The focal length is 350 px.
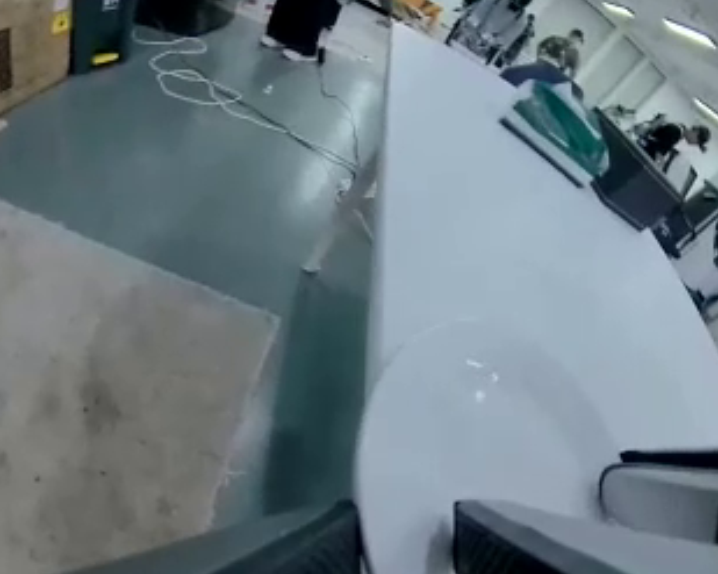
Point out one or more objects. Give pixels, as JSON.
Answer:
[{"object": "black bin", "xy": [101, 1]}]

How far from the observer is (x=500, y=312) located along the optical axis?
0.205 meters

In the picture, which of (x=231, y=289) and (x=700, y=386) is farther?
(x=231, y=289)

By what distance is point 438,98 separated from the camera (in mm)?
410

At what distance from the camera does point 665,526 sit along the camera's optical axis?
0.087 meters

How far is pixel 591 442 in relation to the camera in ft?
0.430

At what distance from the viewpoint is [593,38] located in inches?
168.82

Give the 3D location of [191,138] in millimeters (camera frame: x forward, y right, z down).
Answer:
(1323, -664, -595)

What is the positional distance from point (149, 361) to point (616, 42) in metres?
6.967

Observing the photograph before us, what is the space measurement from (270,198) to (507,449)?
1.276m

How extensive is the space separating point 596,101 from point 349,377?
21.046 ft

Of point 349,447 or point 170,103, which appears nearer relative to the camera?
point 349,447

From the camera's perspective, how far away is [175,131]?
1316 millimetres

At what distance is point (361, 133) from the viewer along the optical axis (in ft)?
6.100

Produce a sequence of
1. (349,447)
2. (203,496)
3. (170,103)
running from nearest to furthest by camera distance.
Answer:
(203,496), (349,447), (170,103)

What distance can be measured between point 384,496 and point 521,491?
2.38 inches

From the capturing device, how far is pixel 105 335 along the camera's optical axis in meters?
0.762

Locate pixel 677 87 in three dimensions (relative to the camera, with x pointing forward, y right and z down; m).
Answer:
(3.904, 4.795, -3.367)
